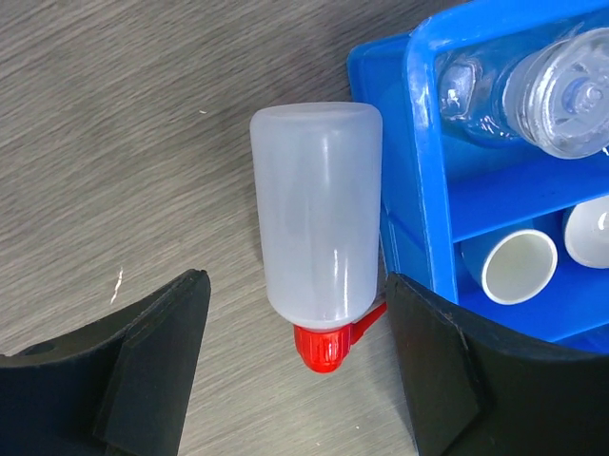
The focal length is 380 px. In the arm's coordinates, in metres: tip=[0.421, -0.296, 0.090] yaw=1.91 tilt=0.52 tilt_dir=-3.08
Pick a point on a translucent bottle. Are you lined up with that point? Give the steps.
Translucent bottle: pixel (316, 151)
Where the gripper would land: (289, 250)
Offset right in the image ≈ 0.010 m
Offset up in the image ≈ 0.046 m
Image right, in the arm's axes = (cos(yaw), sin(yaw)) = (cos(1.91), sin(1.91)) = (-0.333, 0.943)
Image up, in the arm's axes = (-sin(yaw), cos(yaw)) = (-0.943, -0.333)
Move = offset right · image right + offset up · image up = 0.010 · (-0.333, 0.943) + 0.046 · (-0.943, -0.333) = (-0.047, -0.006) m
Target = tip + move = (0.421, -0.296) + (-0.047, -0.006) = (0.374, -0.302) m
Length of the move = √((-0.047)² + (-0.006)²) = 0.047 m
Lined up (within 0.02 m)? 0.047 ≥ 0.02, so no
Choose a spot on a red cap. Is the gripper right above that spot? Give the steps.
Red cap: pixel (322, 349)
Where the gripper would land: (289, 250)
Offset right in the image ≈ 0.018 m
Offset up in the image ≈ -0.065 m
Image right, in the arm's axes = (cos(yaw), sin(yaw)) = (cos(1.91), sin(1.91)) = (-0.333, 0.943)
Image up, in the arm's axes = (-sin(yaw), cos(yaw)) = (-0.943, -0.333)
Move = offset right · image right + offset up · image up = 0.018 · (-0.333, 0.943) + (-0.065) · (-0.943, -0.333) = (0.055, 0.039) m
Target = tip + move = (0.421, -0.296) + (0.055, 0.039) = (0.476, -0.257) m
Length of the move = √(0.055² + 0.039²) = 0.067 m
Lined up (within 0.02 m)? 0.067 ≥ 0.02, so no
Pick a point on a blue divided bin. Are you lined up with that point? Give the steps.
Blue divided bin: pixel (428, 194)
Where the gripper would land: (289, 250)
Offset right in the image ≈ 0.044 m
Offset up in the image ≈ 0.037 m
Image right, in the arm's axes = (cos(yaw), sin(yaw)) = (cos(1.91), sin(1.91)) = (-0.333, 0.943)
Image up, in the arm's axes = (-sin(yaw), cos(yaw)) = (-0.943, -0.333)
Move = offset right · image right + offset up · image up = 0.044 · (-0.333, 0.943) + 0.037 · (-0.943, -0.333) = (-0.050, 0.029) m
Target = tip + move = (0.421, -0.296) + (-0.050, 0.029) = (0.371, -0.267) m
Length of the move = √((-0.050)² + 0.029²) = 0.058 m
Lined up (within 0.02 m)? 0.058 ≥ 0.02, so no
